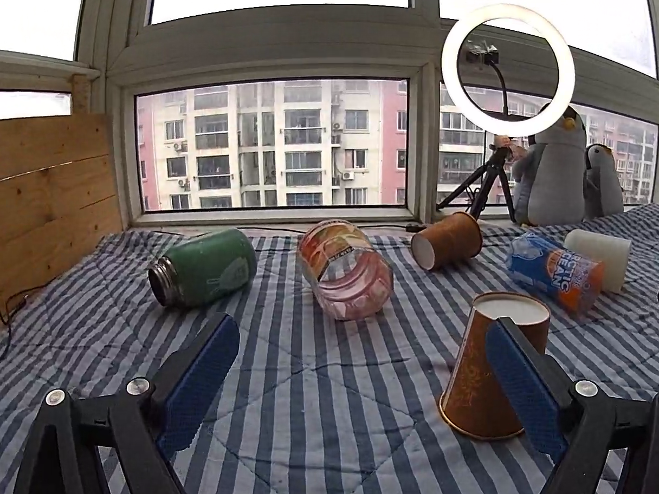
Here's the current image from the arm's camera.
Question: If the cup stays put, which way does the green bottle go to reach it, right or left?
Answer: right

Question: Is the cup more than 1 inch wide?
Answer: Yes

